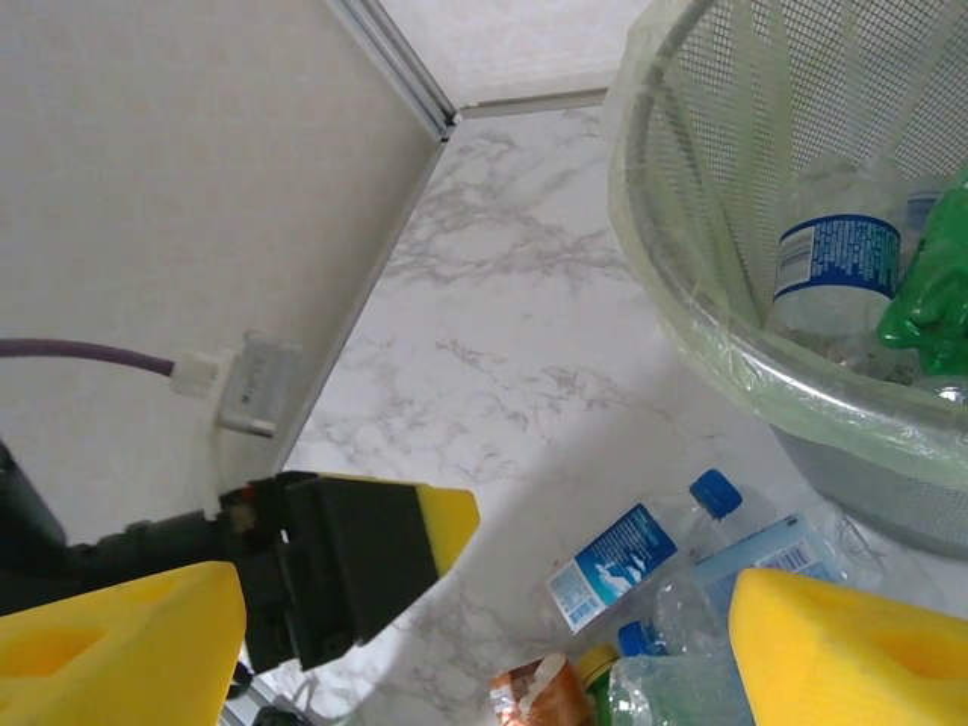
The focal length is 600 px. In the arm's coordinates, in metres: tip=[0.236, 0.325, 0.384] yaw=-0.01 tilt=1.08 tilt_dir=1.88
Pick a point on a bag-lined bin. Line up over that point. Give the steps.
Bag-lined bin: at (684, 327)
Where the gripper would land: (791, 704)
Error right in the image ≈ 0.025 m, ignoring height (the point only appears left of the landing spot because of the viewpoint)
Error up in the image ≈ 0.099 m
Image right, in the arm's axes = (cos(yaw), sin(yaw)) = (cos(-0.01), sin(-0.01)) = (1.000, -0.010)
Image up, in the arm's axes = (-sin(yaw), cos(yaw)) = (0.010, 1.000)
Move = error right × image right + error up × image up = 0.025 × (1.000, -0.010) + 0.099 × (0.010, 1.000) = (0.026, 0.099) m
Target = tip + move = (0.236, 0.325) + (0.026, 0.099) = (0.262, 0.424) m
Length of the move = √(0.026² + 0.099²) = 0.102 m
Lined up already (within 0.02 m)? 0.102 ≥ 0.02, so no
